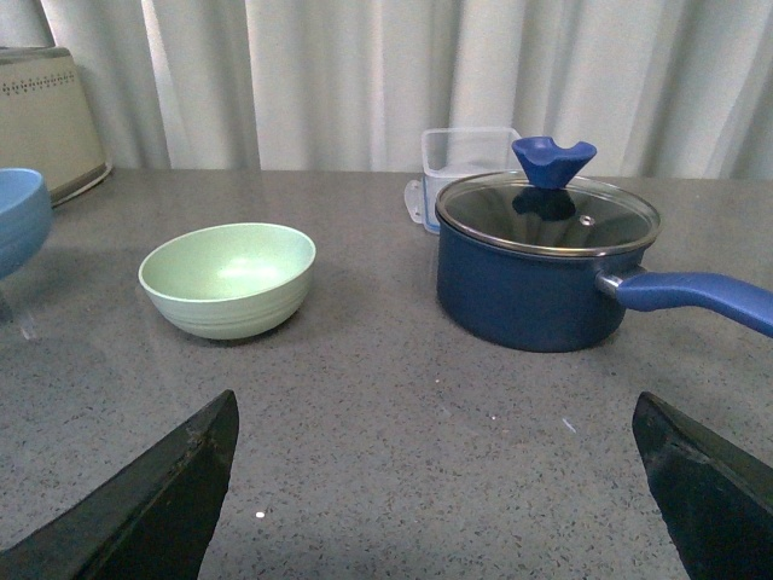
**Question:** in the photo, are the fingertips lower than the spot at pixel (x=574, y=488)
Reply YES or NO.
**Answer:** NO.

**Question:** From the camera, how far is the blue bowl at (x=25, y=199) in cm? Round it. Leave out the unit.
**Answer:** 34

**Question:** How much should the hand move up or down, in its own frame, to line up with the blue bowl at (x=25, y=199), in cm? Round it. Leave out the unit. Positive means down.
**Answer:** 4

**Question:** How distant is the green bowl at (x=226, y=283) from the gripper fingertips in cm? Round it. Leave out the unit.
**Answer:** 36

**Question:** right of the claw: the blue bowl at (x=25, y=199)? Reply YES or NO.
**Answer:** NO.

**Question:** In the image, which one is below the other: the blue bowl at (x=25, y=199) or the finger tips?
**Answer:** The finger tips.

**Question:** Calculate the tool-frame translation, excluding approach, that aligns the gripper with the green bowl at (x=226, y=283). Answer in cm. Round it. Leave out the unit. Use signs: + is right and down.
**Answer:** (-15, 13)

